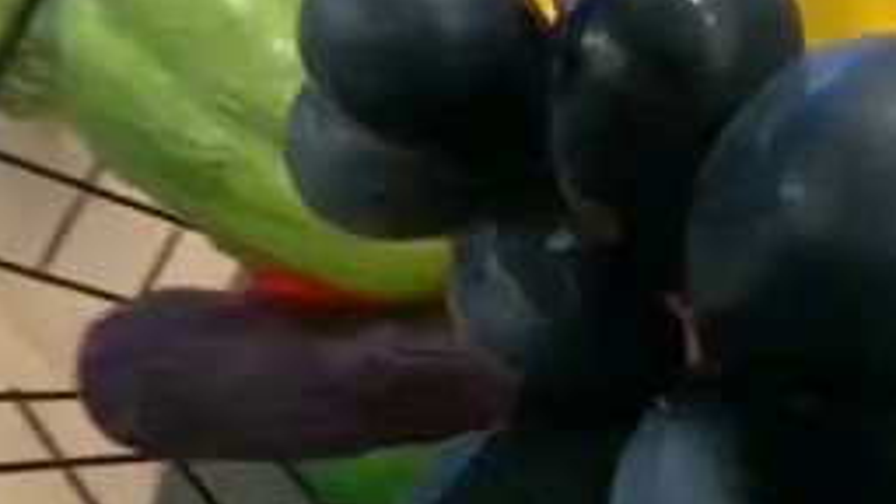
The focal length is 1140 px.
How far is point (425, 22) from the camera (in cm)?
9.3
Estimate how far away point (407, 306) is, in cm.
22.7
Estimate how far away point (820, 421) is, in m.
0.078
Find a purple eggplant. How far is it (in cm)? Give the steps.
Position in the image: (225, 376)
Endpoints: (293, 461), (297, 314)
Apparent size = √((297 − 293)² + (461 − 314)²) = 147 px
Real size ≈ 3.2 cm
Distance from the camera = focal length × real size / apparent size = 1140 × 3.2 / 147 = 24.8 cm
